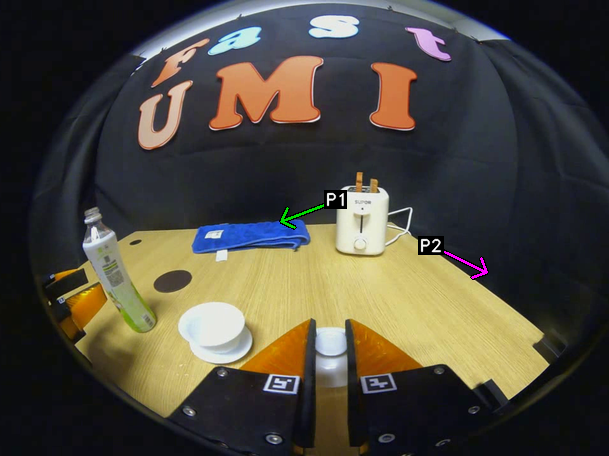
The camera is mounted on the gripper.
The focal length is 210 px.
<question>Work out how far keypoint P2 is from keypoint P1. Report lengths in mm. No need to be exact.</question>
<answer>around 908 mm</answer>
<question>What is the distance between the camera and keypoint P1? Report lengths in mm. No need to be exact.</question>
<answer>around 726 mm</answer>
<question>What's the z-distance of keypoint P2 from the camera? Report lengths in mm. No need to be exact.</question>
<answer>around 602 mm</answer>
